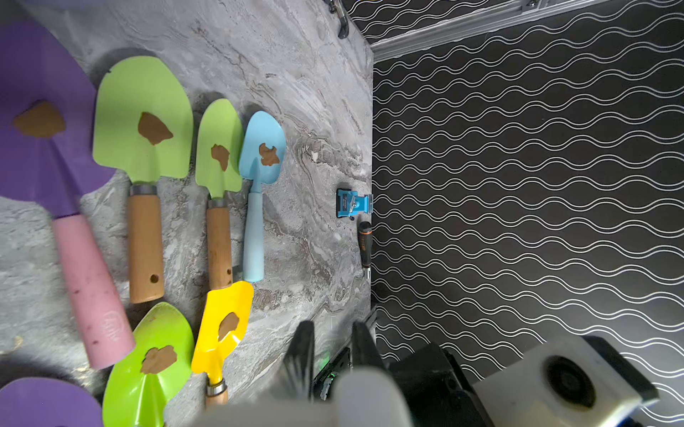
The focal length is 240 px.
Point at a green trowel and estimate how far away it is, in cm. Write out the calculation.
Pixel: (219, 137)
Opposite edges: (215, 289), (221, 98)
Size in the image = √((221 - 215)² + (289 - 98)²) = 191 px
Actual size ≈ 19.1 cm
Depth = focal length · actual size / size in the image = 240 · 19.1 / 191 = 24.0 cm
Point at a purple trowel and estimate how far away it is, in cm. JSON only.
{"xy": [65, 402], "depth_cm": 16.7}
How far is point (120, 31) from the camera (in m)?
0.193
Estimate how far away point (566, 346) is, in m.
0.130
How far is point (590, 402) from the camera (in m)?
0.117
